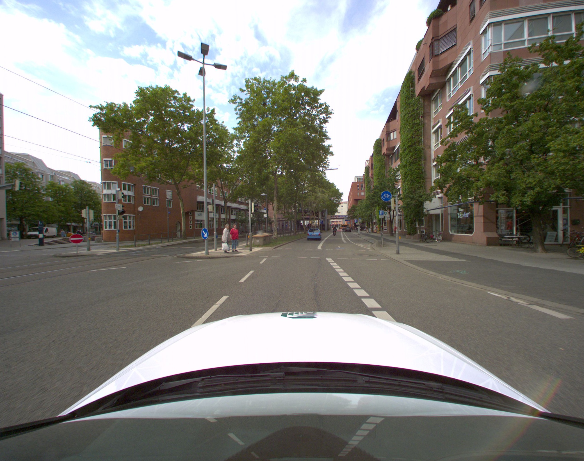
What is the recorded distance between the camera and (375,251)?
44.9 feet

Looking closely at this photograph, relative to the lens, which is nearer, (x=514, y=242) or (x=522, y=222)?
(x=514, y=242)

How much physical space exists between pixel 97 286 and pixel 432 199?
22.1 m

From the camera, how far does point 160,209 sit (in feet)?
132

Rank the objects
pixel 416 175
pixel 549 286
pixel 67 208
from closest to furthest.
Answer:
pixel 549 286, pixel 416 175, pixel 67 208

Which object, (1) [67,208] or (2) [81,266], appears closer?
(2) [81,266]

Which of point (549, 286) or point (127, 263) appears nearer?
point (549, 286)

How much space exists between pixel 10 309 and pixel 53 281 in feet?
9.68

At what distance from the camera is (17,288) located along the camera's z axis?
5828 millimetres

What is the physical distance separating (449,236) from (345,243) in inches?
390

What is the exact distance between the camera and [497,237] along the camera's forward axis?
49.4 ft

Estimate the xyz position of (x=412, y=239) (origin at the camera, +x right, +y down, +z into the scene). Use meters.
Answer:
(12.94, 1.10, 24.36)

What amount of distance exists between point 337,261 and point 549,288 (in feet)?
20.5

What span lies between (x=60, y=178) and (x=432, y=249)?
89447 mm

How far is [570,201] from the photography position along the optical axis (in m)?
14.7

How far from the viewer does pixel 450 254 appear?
11982 mm

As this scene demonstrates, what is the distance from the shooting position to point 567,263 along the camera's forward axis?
9.00 m

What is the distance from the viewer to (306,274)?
7.11m

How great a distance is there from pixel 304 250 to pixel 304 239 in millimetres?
12056

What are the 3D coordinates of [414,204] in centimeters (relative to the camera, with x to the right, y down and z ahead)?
(1044, -219, 1936)

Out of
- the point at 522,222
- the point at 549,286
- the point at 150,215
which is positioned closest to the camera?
the point at 549,286

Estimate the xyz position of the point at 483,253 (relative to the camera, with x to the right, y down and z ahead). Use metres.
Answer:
(10.56, 1.35, 12.30)

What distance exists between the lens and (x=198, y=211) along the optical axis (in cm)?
5105
